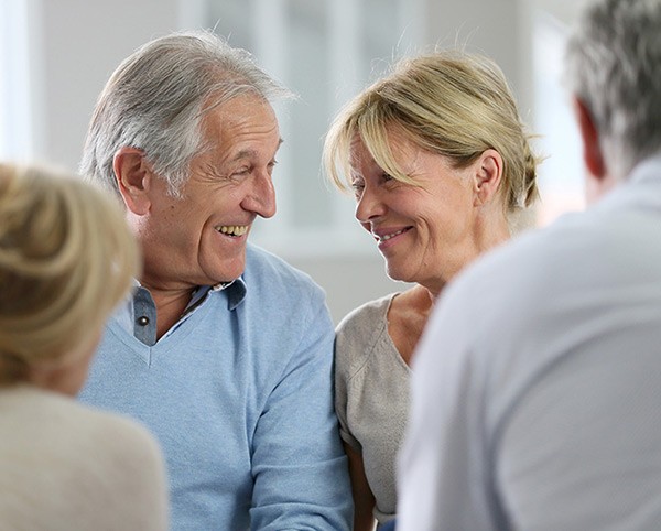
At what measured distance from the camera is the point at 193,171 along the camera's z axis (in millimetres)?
2213

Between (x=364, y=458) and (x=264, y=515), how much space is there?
0.22 metres

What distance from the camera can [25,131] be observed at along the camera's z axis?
6672 mm

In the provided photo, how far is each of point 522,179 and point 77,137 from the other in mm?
4902

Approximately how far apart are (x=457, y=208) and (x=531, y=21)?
566cm

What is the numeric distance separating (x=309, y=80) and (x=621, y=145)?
21.3 feet

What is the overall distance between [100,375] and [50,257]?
3.16ft

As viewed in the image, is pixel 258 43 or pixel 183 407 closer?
pixel 183 407

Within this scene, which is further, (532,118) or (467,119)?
(532,118)

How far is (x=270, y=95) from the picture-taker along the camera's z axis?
2293 millimetres

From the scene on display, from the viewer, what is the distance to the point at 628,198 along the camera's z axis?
3.78 ft

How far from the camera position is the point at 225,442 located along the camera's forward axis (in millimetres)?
2150

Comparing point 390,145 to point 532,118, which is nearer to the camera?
point 390,145

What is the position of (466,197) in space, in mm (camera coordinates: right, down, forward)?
(266, -132, 2316)

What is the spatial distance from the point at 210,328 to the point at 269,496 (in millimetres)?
335

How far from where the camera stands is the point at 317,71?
7.58m

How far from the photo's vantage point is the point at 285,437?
2180 millimetres

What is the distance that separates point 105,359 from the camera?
215 cm

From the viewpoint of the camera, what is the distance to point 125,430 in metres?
1.22

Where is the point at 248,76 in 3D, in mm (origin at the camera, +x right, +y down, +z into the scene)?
(-157, -361, 2266)

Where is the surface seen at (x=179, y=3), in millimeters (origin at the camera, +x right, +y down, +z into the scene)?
(-908, -1568, 7102)
